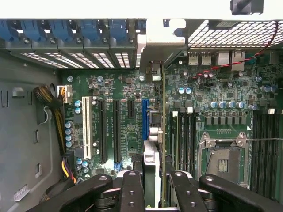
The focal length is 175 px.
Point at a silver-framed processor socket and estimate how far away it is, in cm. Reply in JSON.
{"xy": [223, 160], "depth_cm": 25.9}
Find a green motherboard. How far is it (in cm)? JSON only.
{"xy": [125, 132], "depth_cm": 25.1}
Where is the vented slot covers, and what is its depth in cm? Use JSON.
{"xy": [66, 59], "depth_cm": 17.9}
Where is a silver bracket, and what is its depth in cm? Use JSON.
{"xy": [159, 42], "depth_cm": 9.6}
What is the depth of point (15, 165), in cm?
15.6
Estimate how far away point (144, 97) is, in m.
0.249
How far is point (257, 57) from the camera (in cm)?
24.5
